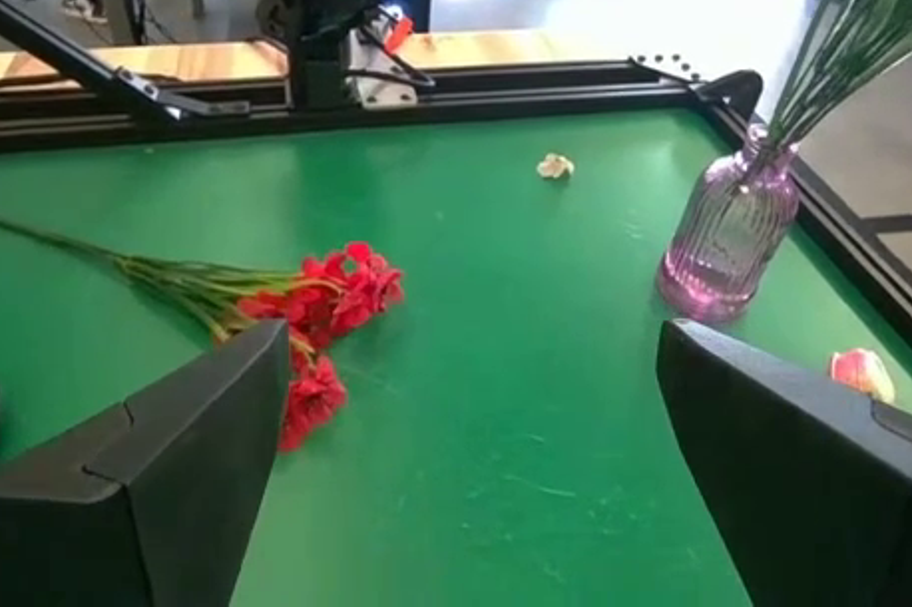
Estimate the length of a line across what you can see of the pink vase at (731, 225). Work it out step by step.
Actual size ≈ 5.7 cm
Edge pixels: (689, 203), (775, 248)
Apparent size = √((775 − 689)² + (248 − 203)²) = 97 px
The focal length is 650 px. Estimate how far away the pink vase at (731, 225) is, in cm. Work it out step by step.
Depth = focal length × actual size / apparent size = 650 × 5.7 / 97 = 38.2 cm
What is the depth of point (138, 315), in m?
0.421
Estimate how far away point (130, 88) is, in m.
0.553
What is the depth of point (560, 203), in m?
0.523
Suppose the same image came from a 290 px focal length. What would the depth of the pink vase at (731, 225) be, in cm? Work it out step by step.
Depth = focal length × actual size / apparent size = 290 × 5.7 / 97 = 17.0 cm
